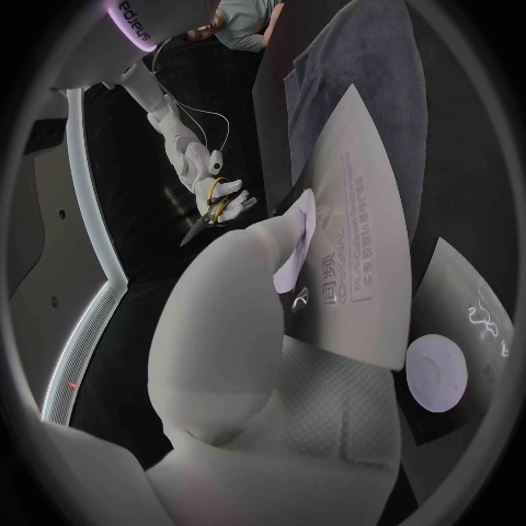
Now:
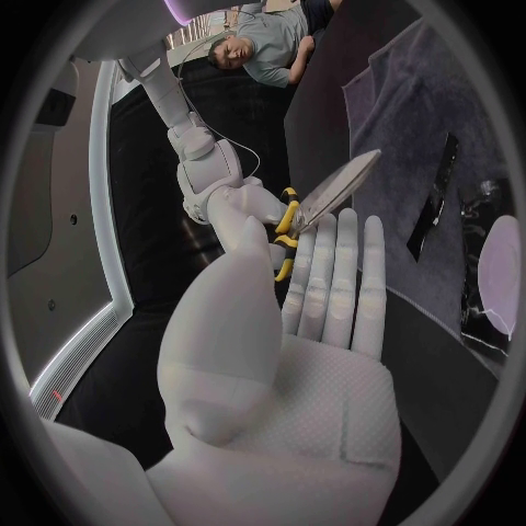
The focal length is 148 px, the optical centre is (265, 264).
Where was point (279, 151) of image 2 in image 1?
[254, 114]
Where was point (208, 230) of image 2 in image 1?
[190, 195]
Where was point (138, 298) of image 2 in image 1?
[131, 272]
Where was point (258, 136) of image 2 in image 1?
[232, 101]
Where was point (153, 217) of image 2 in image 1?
[137, 192]
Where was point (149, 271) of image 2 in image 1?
[138, 243]
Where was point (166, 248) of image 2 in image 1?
[152, 219]
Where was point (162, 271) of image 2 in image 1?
[151, 241]
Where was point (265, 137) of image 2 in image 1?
[240, 101]
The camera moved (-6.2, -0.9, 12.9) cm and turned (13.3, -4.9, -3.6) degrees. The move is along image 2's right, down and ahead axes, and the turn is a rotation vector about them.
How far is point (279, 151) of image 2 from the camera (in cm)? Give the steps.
In image 1: (254, 114)
Lens distortion: too large to triangulate
Depth ≈ 114.2 cm
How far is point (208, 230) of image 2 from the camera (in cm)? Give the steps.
In image 1: (190, 195)
Lens distortion: too large to triangulate
Depth ≈ 124.5 cm
